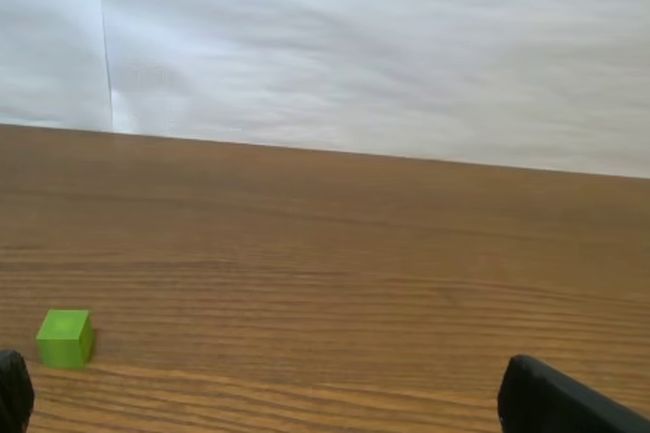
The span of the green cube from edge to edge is 3.5cm.
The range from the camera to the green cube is 30.0cm.
